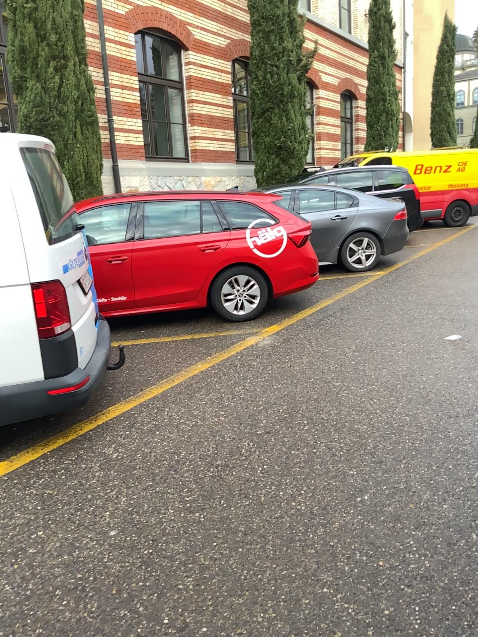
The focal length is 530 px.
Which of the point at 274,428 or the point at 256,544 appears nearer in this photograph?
the point at 256,544

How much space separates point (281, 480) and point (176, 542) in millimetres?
669

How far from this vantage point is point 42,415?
363 centimetres

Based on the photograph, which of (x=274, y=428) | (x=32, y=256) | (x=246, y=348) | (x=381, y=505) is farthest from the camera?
(x=246, y=348)

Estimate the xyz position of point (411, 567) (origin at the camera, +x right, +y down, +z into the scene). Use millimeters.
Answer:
(689, 1020, 2107)

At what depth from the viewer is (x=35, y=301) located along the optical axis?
115 inches

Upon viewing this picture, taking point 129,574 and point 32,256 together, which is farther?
point 32,256

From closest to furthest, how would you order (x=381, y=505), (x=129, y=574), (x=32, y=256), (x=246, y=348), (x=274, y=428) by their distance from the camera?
(x=129, y=574)
(x=381, y=505)
(x=32, y=256)
(x=274, y=428)
(x=246, y=348)

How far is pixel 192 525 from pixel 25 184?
6.56 feet

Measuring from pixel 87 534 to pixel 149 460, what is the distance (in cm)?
66

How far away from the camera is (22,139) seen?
295 centimetres

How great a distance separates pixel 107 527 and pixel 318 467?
3.69 ft

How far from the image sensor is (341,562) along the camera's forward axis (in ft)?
7.07

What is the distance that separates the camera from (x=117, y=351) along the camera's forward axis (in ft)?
16.3

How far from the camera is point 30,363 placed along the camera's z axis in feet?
9.78

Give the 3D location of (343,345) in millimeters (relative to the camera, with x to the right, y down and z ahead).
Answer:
(972, 316, 4863)

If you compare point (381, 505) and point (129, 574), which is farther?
point (381, 505)

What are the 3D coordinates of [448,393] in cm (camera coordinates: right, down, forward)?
(147, 57, 369)

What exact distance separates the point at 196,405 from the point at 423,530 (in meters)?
1.82

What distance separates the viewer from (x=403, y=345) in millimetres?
4730

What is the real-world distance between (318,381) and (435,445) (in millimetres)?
1204

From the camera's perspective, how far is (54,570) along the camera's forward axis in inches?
87.2

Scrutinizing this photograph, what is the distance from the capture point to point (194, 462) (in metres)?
2.98
